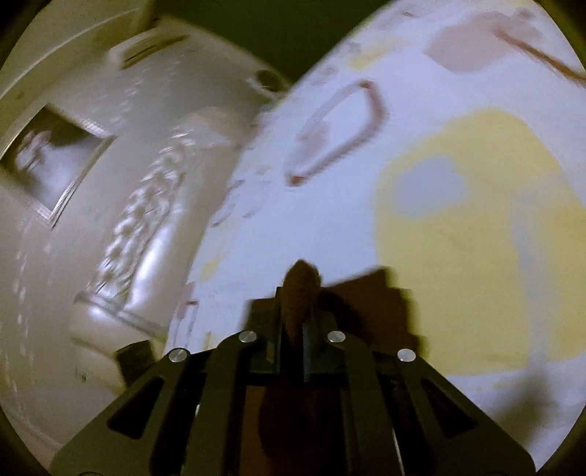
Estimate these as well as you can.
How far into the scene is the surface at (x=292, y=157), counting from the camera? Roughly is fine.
19 inches from the camera.
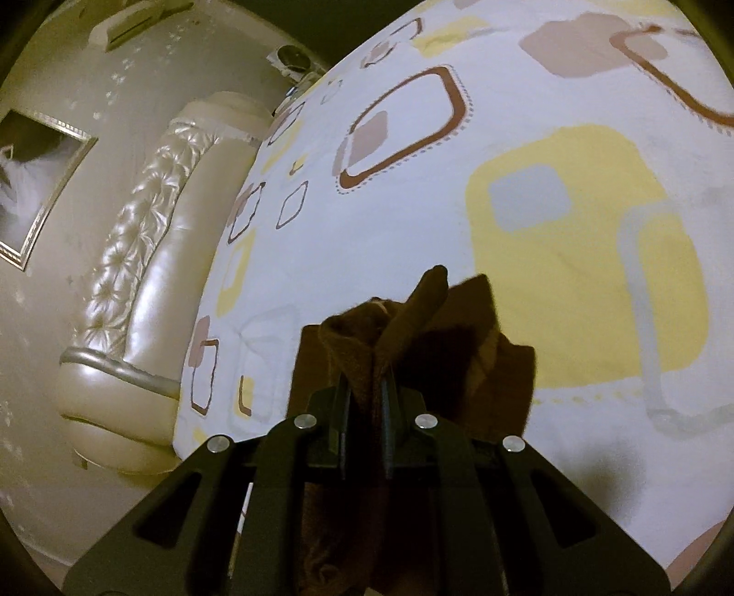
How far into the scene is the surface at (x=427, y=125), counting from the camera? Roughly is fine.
13 inches from the camera.
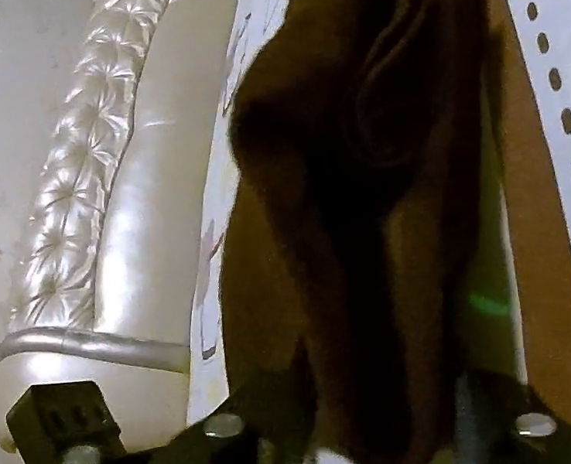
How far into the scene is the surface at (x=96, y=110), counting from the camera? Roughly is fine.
55 inches from the camera.
